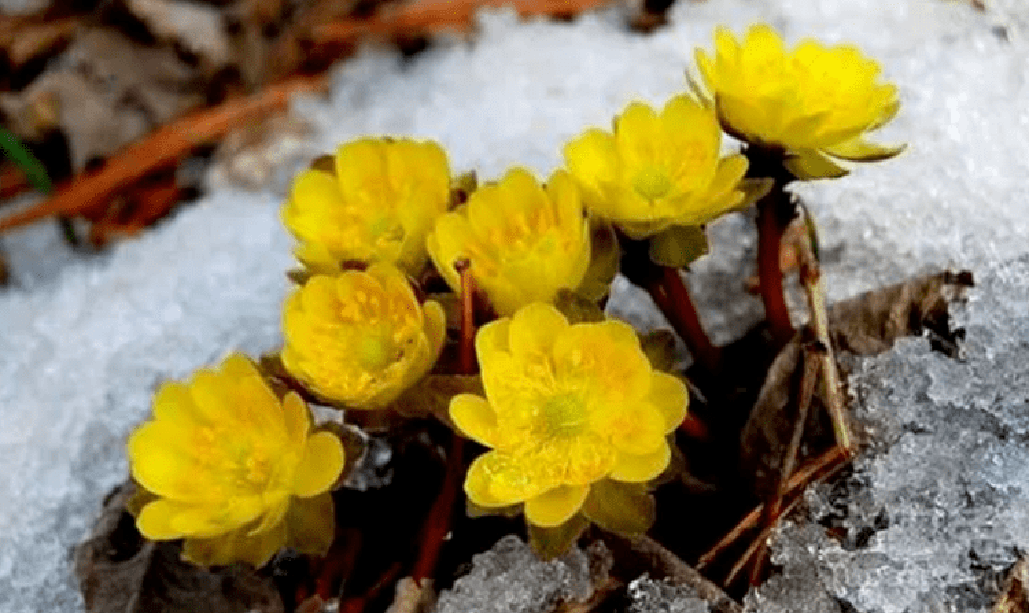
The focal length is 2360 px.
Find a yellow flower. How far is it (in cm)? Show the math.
Location: (563, 413)
Endpoints: (469, 468), (670, 375)
Size in the image = √((670 − 469)² + (468 − 375)²) = 221 px
Physical size ≈ 3.1 cm
Distance = focal length × physical size ÷ size in the image = 2360 × 3.1 ÷ 221 = 33.1 cm
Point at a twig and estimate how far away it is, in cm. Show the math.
Location: (789, 455)
Endpoints: (751, 584), (817, 346)
Size in the image = √((817 − 751)² + (584 − 346)²) = 247 px
Physical size ≈ 3.7 cm
Distance = focal length × physical size ÷ size in the image = 2360 × 3.7 ÷ 247 = 35.4 cm
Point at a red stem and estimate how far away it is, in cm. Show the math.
Location: (441, 513)
Endpoints: (419, 583), (461, 438)
Size in the image = √((461 − 419)² + (583 − 438)²) = 151 px
Physical size ≈ 2.3 cm
Distance = focal length × physical size ÷ size in the image = 2360 × 2.3 ÷ 151 = 35.9 cm
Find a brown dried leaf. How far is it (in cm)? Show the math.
Location: (855, 338)
Endpoints: (742, 450), (967, 272)
Size in the image = √((967 − 742)² + (450 − 272)²) = 287 px
Physical size ≈ 4.5 cm
Distance = focal length × physical size ÷ size in the image = 2360 × 4.5 ÷ 287 = 37.0 cm
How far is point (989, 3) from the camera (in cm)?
44.8
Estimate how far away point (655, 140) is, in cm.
35.2
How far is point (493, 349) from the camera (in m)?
0.337
